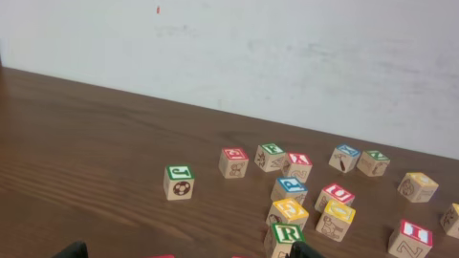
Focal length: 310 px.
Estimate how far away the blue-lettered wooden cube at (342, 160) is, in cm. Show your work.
True size ≈ 4.0 cm
Opposite edges: (338, 169), (350, 146)
Apparent size = √((350 - 338)² + (169 - 146)²) = 26 px
Distance from the camera = focal length · true size / apparent size = 310 · 4.0 / 26 = 47.7 cm
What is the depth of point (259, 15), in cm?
53.5
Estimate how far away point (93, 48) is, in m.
0.633
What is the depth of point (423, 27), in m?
0.489
